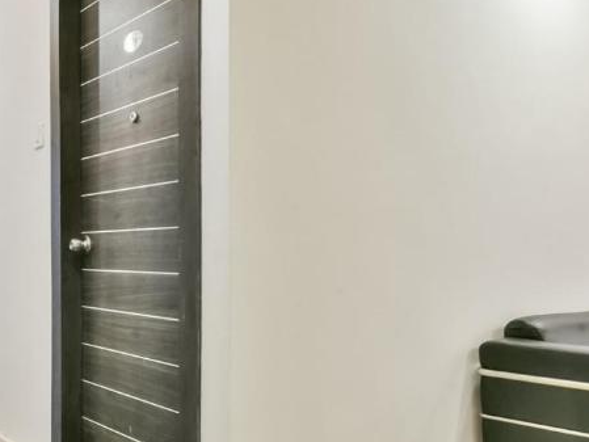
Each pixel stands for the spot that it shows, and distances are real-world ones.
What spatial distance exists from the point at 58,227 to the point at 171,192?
718mm

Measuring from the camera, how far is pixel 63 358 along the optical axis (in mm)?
2707

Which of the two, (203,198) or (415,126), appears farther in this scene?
(415,126)

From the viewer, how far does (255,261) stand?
1966 millimetres

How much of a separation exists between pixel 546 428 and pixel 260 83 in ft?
5.24

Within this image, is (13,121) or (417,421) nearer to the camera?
(417,421)

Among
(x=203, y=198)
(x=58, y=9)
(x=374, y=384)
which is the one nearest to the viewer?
(x=203, y=198)

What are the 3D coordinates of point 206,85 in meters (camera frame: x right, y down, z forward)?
(-0.26, -0.39, 1.97)

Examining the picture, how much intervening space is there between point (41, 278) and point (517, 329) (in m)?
1.96

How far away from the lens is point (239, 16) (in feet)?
6.33

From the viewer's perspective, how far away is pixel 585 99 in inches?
133

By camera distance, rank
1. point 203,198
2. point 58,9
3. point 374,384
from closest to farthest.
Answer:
point 203,198 → point 374,384 → point 58,9

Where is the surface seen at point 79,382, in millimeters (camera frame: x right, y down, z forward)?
(-912, 687, 2761)

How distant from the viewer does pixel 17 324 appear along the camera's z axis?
3118 millimetres

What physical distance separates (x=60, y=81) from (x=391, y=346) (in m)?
1.69

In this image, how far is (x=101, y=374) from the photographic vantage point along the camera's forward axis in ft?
8.71

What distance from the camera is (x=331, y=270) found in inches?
86.5

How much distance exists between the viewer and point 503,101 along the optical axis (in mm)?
2915

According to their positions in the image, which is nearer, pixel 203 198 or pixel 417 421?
pixel 203 198

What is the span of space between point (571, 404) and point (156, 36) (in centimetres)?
191

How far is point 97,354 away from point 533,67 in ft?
7.10

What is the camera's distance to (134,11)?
250 centimetres

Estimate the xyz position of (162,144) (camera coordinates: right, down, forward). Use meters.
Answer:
(-0.47, -0.27, 2.34)
